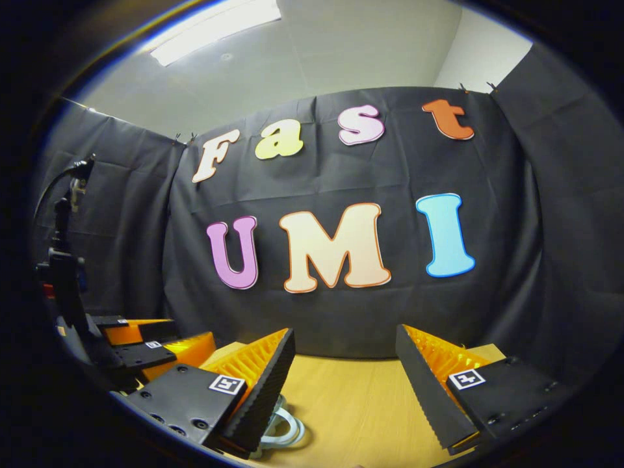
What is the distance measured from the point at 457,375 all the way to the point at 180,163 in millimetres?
1488

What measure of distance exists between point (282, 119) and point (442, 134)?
752 millimetres

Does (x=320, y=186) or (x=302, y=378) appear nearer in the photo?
(x=302, y=378)

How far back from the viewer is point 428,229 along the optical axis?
24.32 inches

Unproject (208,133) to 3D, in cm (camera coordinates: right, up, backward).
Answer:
(-68.6, 71.8, -107.3)

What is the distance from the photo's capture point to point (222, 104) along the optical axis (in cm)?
143.6

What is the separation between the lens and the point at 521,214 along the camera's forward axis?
509 mm

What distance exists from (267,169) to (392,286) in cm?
71.3

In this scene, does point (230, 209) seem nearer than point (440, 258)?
No

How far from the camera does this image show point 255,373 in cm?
8.4

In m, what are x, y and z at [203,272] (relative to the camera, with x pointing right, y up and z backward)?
(-0.507, -0.193, -0.855)

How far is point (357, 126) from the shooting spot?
771 millimetres

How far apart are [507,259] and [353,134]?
2.753 feet

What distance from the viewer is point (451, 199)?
0.61 meters

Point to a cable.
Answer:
(299,431)

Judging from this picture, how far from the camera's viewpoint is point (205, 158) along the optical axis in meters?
0.99

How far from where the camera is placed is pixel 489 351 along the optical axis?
41.2 centimetres
